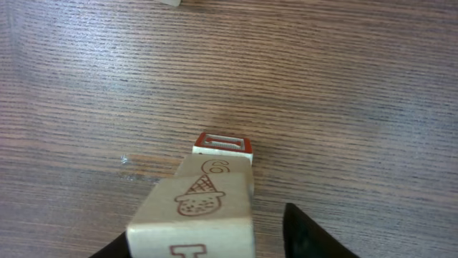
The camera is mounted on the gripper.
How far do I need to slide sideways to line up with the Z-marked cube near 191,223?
0.9 centimetres left
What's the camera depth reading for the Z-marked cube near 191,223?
5.9 centimetres
